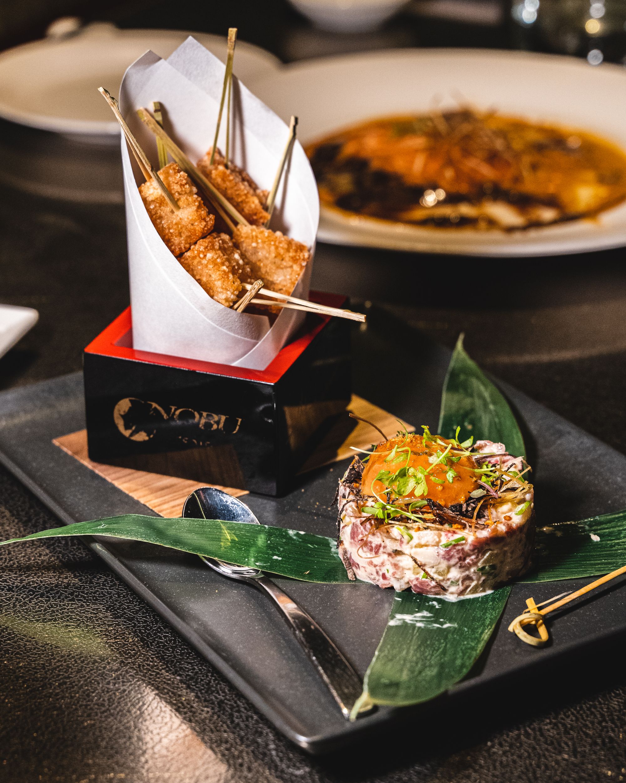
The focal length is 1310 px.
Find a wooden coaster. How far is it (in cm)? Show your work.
Location: (181, 489)
Endpoints: (55, 445), (412, 426)
Span in pixels = sqrt((412 - 55)^2 + (445 - 426)^2) = 358 px
True span ≈ 16.3 cm
Distance from the camera = focal length * true span / span in pixels = 1310 * 16.3 / 358 = 59.6 cm
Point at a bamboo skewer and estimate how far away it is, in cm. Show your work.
Location: (226, 85)
Endpoints: (212, 163), (234, 27)
Span in pixels = sqrt((234 - 212)^2 + (163 - 27)^2) = 138 px
True span ≈ 6.1 cm
Distance from the camera = focal length * true span / span in pixels = 1310 * 6.1 / 138 = 57.9 cm
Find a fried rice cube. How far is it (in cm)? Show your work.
Location: (180, 220)
Endpoints: (160, 171), (192, 244)
Span in pixels = sqrt((192 - 160)^2 + (244 - 171)^2) = 80 px
True span ≈ 3.4 cm
Distance from the camera = focal length * true span / span in pixels = 1310 * 3.4 / 80 = 55.7 cm
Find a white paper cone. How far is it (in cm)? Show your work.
Location: (251, 150)
Endpoints: (195, 40), (218, 362)
Span in pixels = sqrt((218 - 195)^2 + (362 - 40)^2) = 323 px
True span ≈ 14.0 cm
Distance from the camera = focal length * true span / span in pixels = 1310 * 14.0 / 323 = 56.8 cm
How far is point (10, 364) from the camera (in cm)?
72.1
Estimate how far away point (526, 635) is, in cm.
49.1
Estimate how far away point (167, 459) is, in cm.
58.8
